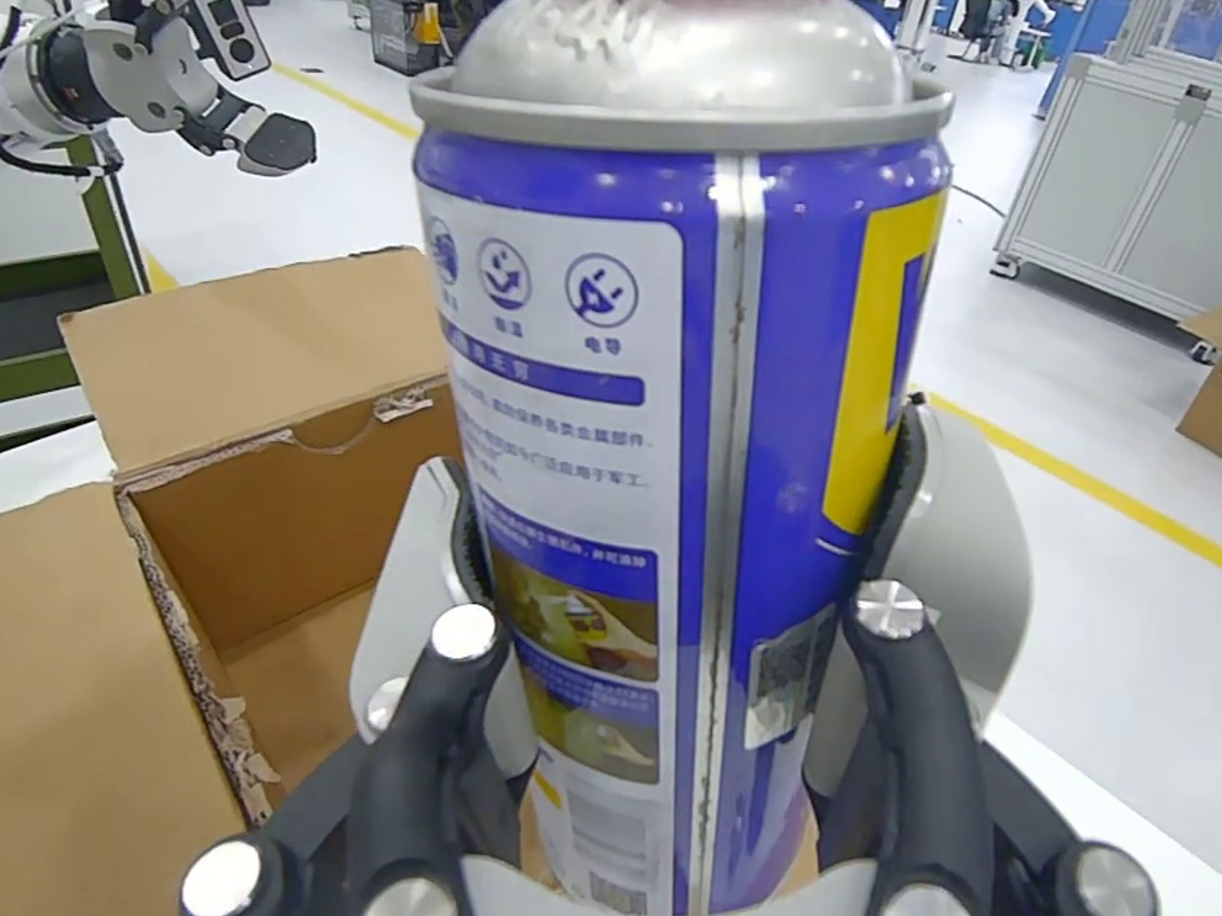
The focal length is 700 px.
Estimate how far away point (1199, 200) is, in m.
2.327
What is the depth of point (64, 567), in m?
0.302
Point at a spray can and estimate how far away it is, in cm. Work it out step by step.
Position in the image: (688, 417)
Endpoints: (440, 317), (921, 317)
Apparent size = 921 - 440 = 481 px
True size ≈ 5.6 cm
Depth = focal length * true size / apparent size = 700 * 5.6 / 481 = 8.1 cm
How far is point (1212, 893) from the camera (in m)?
0.415
